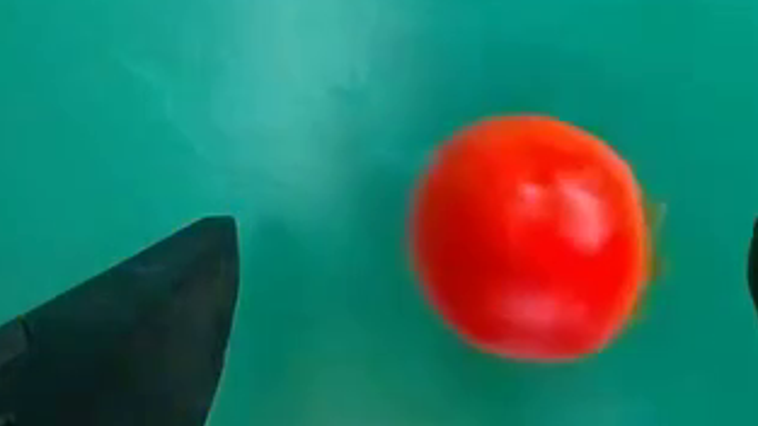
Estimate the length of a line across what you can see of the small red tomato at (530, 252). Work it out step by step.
Physical size ≈ 3.3 cm
Edge pixels: (530, 117), (530, 359)
Size in pixels = 359 - 117 = 242 px
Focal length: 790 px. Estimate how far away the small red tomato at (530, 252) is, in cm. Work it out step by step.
Depth = focal length × physical size / size in pixels = 790 × 3.3 / 242 = 10.8 cm
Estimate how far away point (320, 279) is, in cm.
12.9
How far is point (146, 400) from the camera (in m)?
0.08
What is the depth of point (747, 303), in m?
0.13
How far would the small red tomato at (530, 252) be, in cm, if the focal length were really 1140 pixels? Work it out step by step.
Depth = focal length × physical size / size in pixels = 1140 × 3.3 / 242 = 15.5 cm
